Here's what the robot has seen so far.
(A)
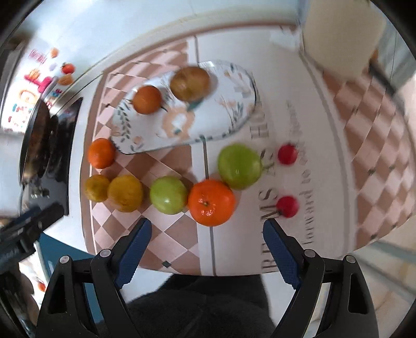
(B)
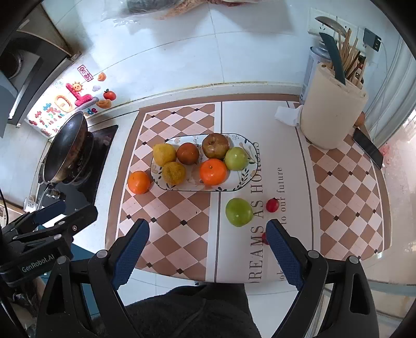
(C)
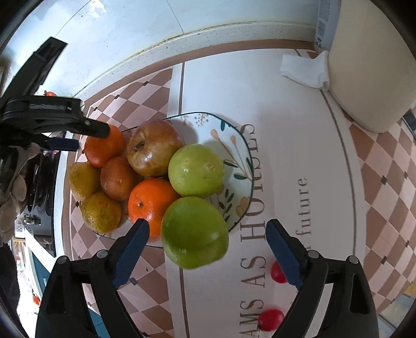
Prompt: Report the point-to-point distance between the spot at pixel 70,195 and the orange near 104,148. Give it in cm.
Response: Around 22.3 cm

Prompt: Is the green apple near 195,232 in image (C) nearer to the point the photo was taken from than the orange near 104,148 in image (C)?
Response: Yes

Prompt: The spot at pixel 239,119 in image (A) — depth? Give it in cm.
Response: Around 22.2 cm

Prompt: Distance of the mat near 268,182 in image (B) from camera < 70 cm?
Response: Yes

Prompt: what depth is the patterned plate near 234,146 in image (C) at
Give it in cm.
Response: Around 17.0 cm

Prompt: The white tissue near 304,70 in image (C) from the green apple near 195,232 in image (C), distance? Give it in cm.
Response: Around 27.3 cm

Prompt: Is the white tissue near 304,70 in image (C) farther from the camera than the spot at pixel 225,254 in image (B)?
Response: No

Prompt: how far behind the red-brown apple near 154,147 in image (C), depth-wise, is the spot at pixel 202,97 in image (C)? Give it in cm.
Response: Around 7.6 cm

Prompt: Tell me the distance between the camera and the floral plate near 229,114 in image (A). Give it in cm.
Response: Around 24.1 cm

